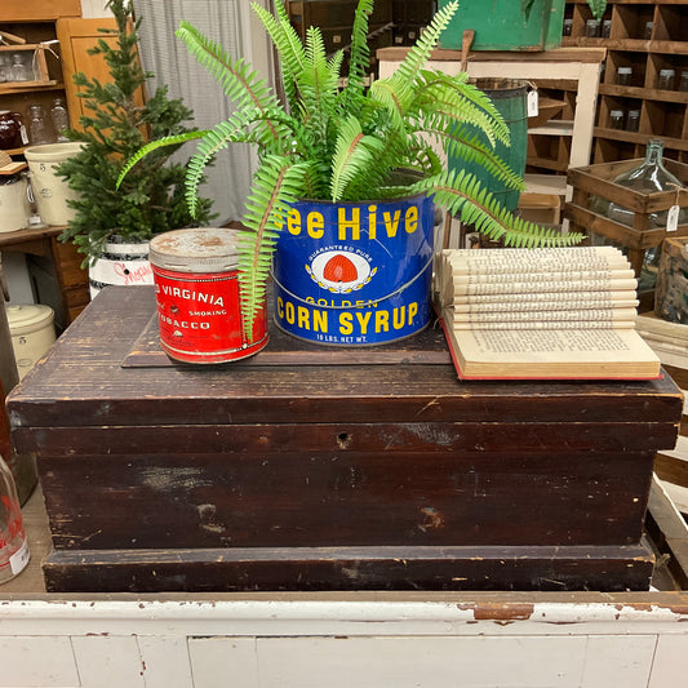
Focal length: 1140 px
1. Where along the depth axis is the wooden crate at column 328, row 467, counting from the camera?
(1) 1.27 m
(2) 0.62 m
1
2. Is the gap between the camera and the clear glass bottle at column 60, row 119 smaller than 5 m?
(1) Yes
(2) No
1
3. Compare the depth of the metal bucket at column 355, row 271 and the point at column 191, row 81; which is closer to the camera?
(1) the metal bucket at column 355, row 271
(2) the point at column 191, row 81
1
